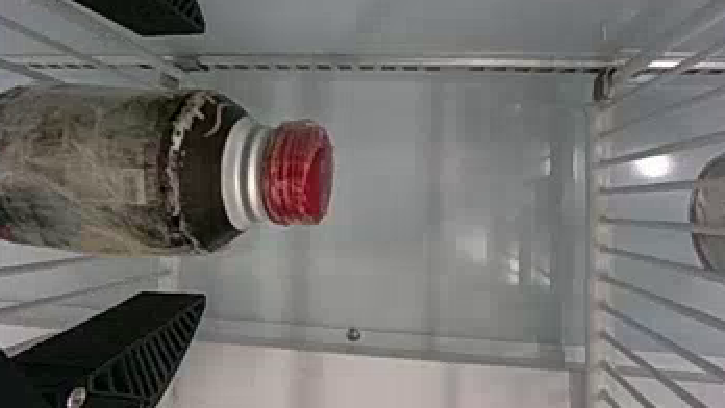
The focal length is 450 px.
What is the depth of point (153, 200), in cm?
15.0
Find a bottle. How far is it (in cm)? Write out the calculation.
Pixel: (138, 171)
Edges: (163, 92), (163, 252)
Size in the image = 252 - 92 = 160 px
True size ~ 5.7 cm
Depth = focal length * true size / size in the image = 450 * 5.7 / 160 = 16.0 cm
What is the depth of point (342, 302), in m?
0.316
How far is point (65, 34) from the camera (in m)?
0.224
